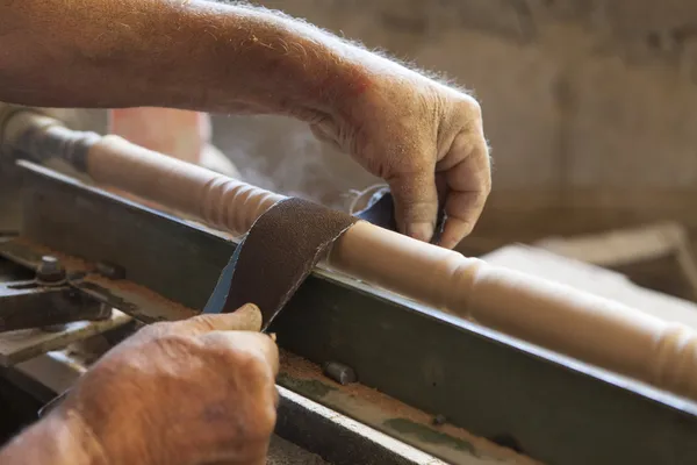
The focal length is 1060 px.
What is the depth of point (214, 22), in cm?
83.8
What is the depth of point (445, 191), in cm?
90.8
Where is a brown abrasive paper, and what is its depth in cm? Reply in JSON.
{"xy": [290, 250], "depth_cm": 72.3}
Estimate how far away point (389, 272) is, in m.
0.715
